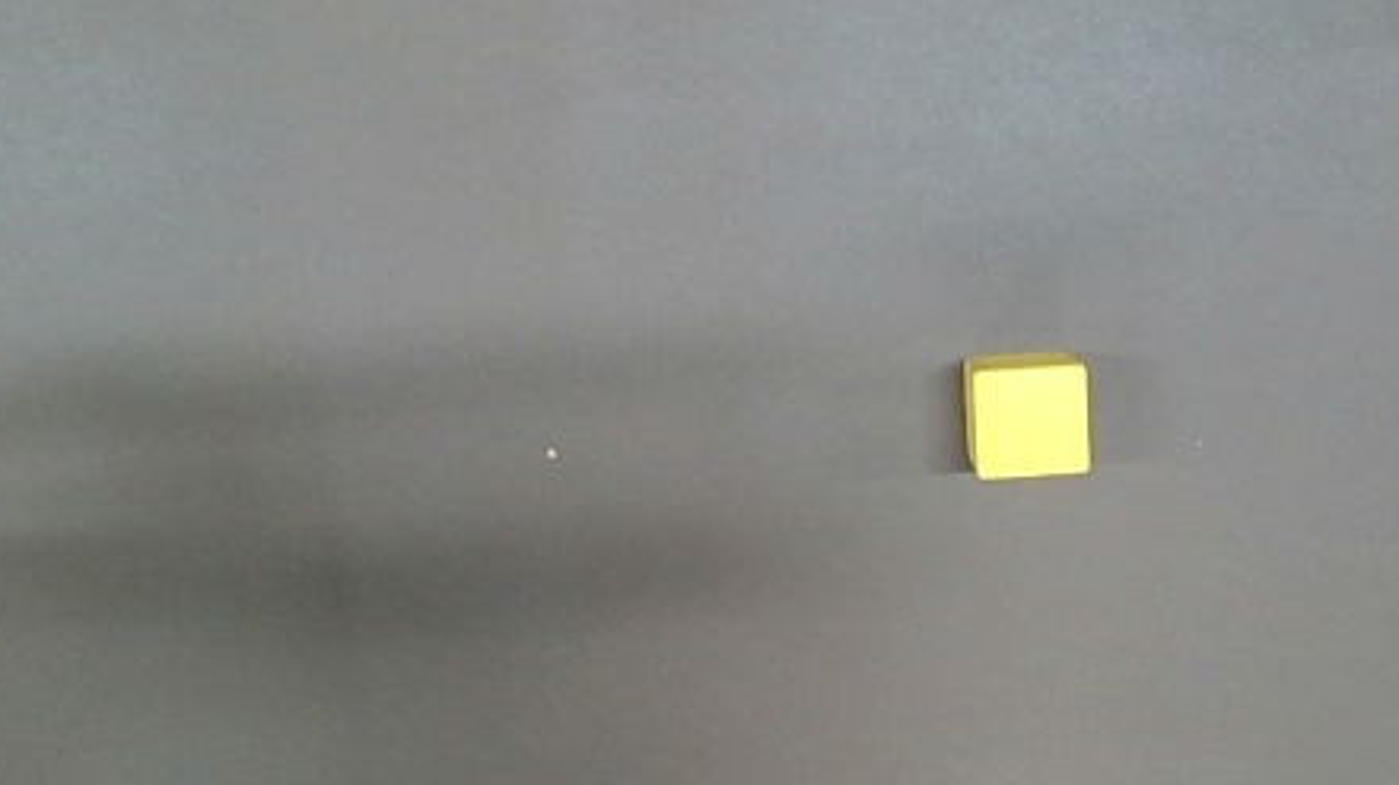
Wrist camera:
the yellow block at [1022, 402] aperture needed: 52 mm
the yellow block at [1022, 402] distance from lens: 543 mm
